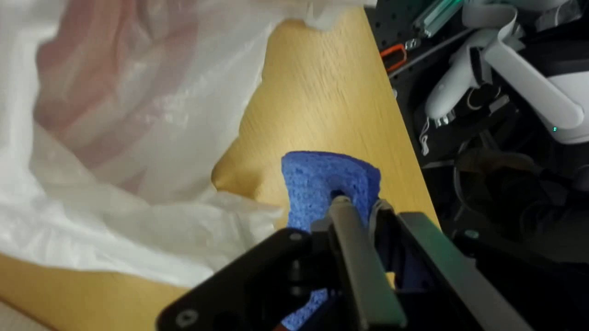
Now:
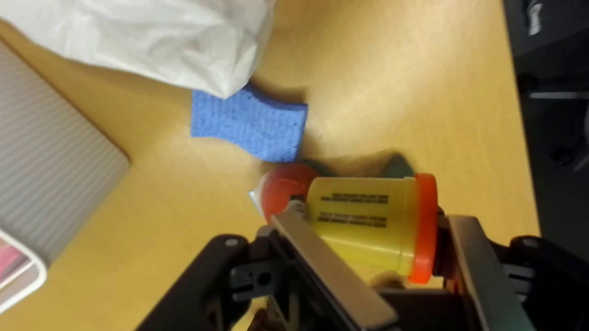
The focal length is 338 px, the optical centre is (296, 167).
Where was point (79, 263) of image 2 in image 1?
out of view
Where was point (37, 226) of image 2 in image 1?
out of view
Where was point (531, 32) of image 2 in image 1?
[422, 154]
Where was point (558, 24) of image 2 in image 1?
[438, 146]
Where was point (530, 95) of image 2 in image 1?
hidden
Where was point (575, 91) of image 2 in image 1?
[440, 161]
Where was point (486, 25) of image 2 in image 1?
[407, 176]
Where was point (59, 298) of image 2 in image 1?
out of view
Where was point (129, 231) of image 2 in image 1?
out of view
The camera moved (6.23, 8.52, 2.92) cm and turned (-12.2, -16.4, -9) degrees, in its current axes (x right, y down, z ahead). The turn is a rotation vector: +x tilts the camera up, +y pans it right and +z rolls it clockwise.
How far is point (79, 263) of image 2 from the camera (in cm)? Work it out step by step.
In image 1: out of view, so can't triangulate
Depth by eye ≈ 48.0 cm
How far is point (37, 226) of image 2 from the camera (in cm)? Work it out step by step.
In image 1: out of view, so can't triangulate
Depth by eye ≈ 26.5 cm
